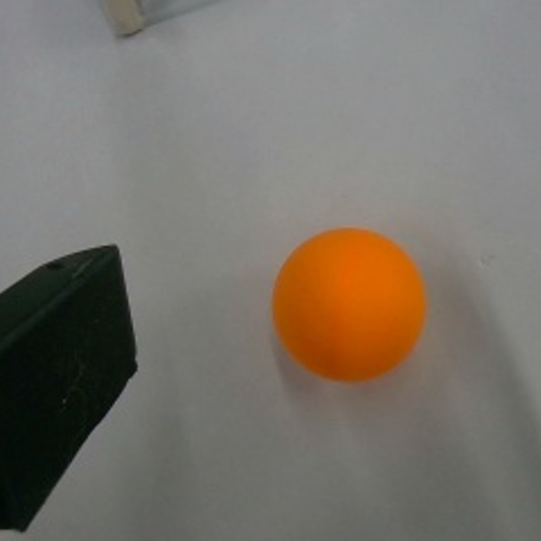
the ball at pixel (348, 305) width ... 3.8 centimeters
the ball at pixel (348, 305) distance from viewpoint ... 11.5 centimeters
